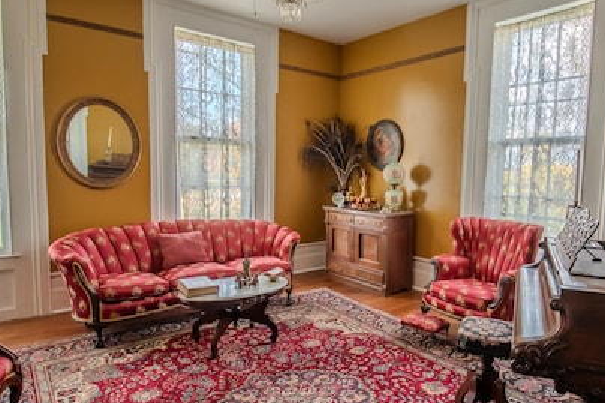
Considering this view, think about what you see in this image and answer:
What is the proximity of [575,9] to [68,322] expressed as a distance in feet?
18.0

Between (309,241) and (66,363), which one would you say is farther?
(309,241)

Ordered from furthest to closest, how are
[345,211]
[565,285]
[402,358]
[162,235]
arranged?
[345,211] → [162,235] → [402,358] → [565,285]

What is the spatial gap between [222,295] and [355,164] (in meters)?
3.10

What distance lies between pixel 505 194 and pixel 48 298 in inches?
184

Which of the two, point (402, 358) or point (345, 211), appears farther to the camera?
point (345, 211)

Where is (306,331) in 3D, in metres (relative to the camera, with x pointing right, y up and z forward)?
(0.06, -1.15, 3.68)

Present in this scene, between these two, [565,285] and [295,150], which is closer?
[565,285]

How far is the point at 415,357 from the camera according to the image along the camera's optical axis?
3.10 meters

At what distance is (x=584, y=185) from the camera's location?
341cm

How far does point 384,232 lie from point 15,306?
3687 mm

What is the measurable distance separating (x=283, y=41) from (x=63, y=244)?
11.7 ft

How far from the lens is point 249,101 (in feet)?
18.0

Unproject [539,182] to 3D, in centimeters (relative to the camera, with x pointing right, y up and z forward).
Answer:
(234, 19, 382)

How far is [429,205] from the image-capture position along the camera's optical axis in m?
4.89

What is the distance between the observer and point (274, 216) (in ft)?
18.9

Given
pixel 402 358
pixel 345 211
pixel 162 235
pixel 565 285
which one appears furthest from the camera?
pixel 345 211

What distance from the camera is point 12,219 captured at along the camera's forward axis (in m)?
4.24

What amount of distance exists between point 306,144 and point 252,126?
0.86 m

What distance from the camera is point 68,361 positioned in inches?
130

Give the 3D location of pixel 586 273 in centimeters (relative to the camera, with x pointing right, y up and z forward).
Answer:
(107, -27, 143)

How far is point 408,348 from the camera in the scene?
327 cm

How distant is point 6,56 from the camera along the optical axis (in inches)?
164
